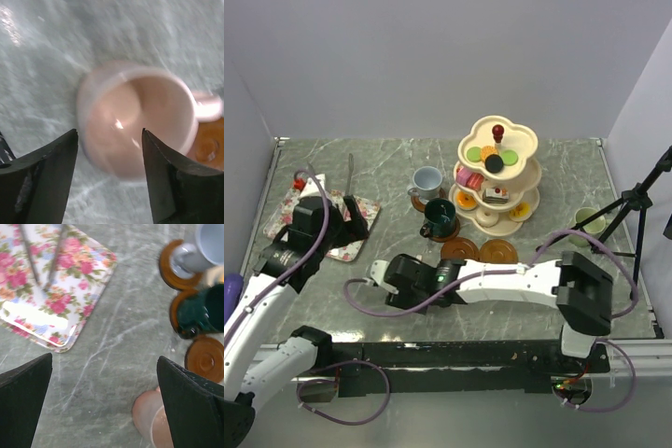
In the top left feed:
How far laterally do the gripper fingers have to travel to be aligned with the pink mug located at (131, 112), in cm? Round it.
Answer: Right: 2 centimetres.
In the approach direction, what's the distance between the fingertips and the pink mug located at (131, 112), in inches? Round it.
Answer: 2 inches.
